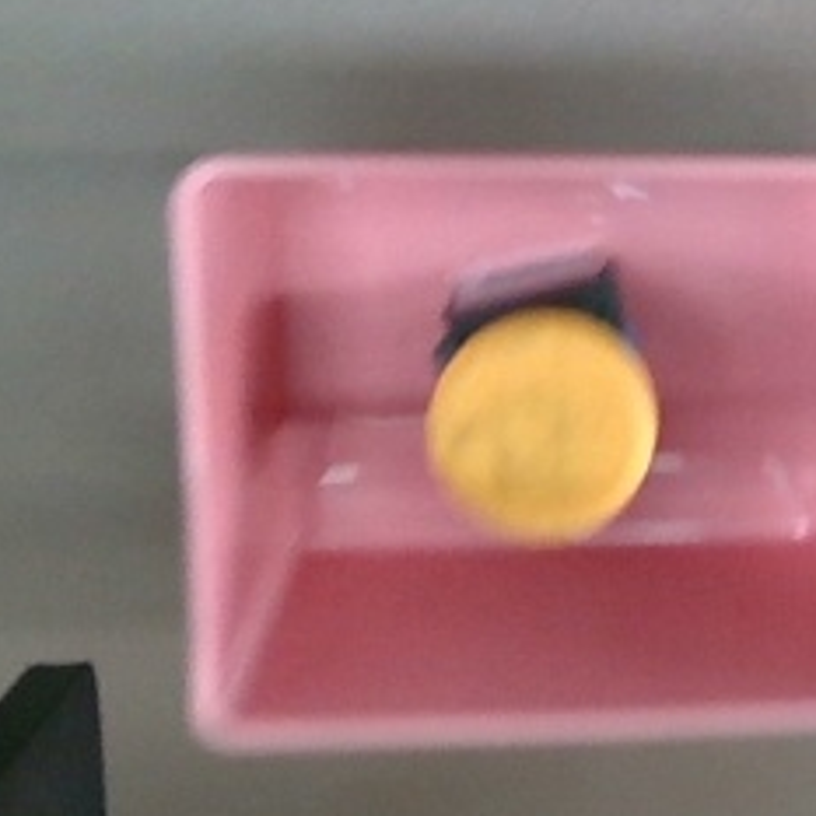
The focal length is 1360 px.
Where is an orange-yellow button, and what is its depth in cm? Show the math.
Pixel: (541, 411)
Opposite edges: (464, 344), (625, 505)
Size in pixels = sqrt((625 - 464)^2 + (505 - 344)^2) = 228 px
Real size: about 4.0 cm
Depth = focal length * real size / size in pixels = 1360 * 4.0 / 228 = 23.9 cm
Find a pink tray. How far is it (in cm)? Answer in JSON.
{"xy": [782, 569], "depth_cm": 31.1}
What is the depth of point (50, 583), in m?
0.308
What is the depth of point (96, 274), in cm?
29.9
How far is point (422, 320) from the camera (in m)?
0.308
